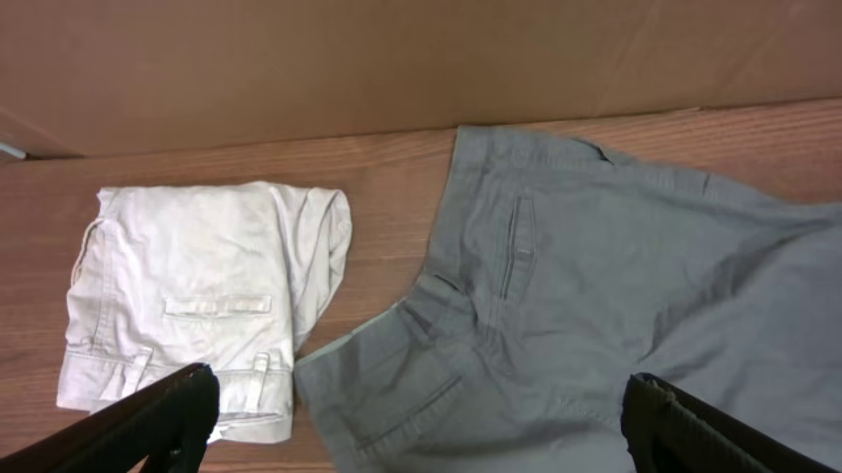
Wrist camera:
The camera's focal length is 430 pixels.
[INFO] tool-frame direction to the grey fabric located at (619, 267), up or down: down
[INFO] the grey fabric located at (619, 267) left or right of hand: right
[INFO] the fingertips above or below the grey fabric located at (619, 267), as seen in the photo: below
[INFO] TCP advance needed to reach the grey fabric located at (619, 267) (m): 0.34
